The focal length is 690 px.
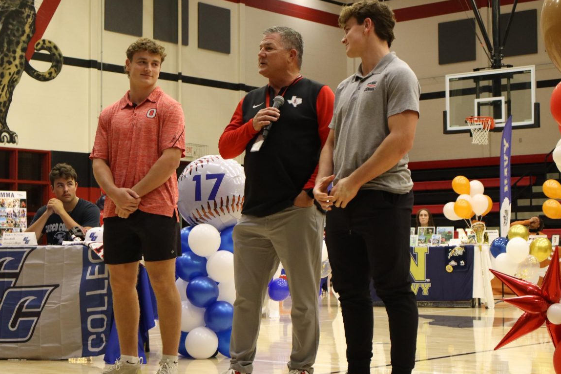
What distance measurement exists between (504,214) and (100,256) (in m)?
6.42

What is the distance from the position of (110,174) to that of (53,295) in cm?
134

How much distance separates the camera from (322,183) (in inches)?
108

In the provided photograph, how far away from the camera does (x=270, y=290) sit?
6530 millimetres

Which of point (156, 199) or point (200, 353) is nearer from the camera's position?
point (156, 199)

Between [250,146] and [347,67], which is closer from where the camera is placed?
[250,146]

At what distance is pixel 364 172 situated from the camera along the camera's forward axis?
8.50 ft

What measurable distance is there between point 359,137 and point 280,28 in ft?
2.17

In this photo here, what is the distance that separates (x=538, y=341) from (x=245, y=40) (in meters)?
12.8

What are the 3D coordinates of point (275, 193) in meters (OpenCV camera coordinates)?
(-0.02, 0.03, 2.88)

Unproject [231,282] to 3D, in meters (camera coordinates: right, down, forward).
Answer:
(-0.31, 0.61, 4.39)

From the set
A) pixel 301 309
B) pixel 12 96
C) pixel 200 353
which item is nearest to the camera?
pixel 301 309

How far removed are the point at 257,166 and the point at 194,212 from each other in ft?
5.57

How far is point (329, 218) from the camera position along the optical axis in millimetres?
2773

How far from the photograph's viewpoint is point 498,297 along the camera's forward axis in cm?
913

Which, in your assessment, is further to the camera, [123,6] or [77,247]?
[123,6]

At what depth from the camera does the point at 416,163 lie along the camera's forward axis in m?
17.5

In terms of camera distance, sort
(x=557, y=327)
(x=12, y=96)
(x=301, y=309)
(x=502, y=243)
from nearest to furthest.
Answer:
(x=557, y=327) → (x=301, y=309) → (x=502, y=243) → (x=12, y=96)

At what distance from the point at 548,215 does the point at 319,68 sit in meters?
9.80

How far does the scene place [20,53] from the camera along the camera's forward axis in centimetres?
1281

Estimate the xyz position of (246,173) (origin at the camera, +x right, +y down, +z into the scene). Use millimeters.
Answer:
(-148, -61, 3016)

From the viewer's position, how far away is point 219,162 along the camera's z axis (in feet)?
14.9

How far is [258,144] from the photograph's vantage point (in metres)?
2.84
